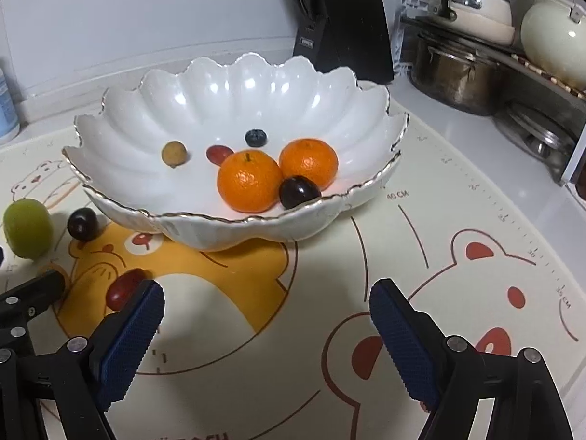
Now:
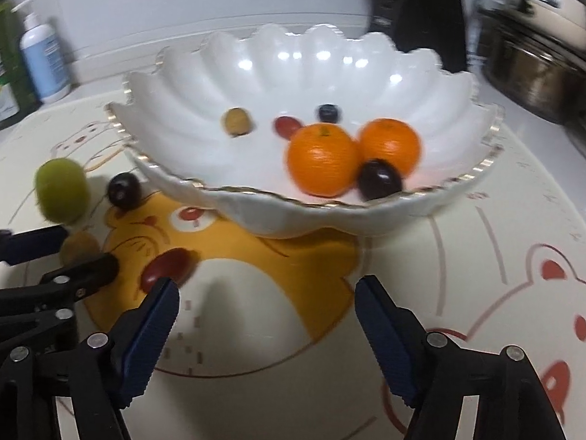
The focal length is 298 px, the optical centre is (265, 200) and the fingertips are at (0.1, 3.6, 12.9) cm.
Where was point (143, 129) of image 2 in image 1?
[93, 168]
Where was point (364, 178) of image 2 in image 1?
[285, 194]
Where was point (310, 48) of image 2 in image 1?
[238, 77]
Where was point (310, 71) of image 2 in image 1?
[239, 99]
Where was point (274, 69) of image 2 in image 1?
[206, 101]
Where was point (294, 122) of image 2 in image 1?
[225, 149]
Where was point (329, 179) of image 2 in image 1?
[255, 197]
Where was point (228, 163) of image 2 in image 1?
[169, 191]
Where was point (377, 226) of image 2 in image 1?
[295, 232]
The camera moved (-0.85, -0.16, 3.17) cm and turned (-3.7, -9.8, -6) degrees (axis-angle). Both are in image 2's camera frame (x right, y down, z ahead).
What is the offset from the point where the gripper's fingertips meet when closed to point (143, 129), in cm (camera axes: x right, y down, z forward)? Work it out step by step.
In image 1: (93, 168)
Lens distortion: too large to triangulate
Depth by eye: about 18.4 cm
Right of the camera: about -8.2 cm
Down from the camera: about -4.7 cm
Offset = (right, down, depth) - fingertips = (-8.2, -4.7, 18.4) - (0.1, 3.6, 12.9) = (-8.3, -8.3, 5.5) cm
Between the fingers? no
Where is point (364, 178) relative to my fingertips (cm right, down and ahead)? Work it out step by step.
In image 1: (285, 194)
Lens distortion: too large to triangulate
Depth by eye: about 16.6 cm
Right of the camera: about 5.7 cm
Down from the camera: about -1.2 cm
Offset = (right, down, depth) - fingertips = (5.7, -1.2, 16.6) - (0.1, 3.6, 12.9) = (5.6, -4.8, 3.7) cm
Between the fingers? no
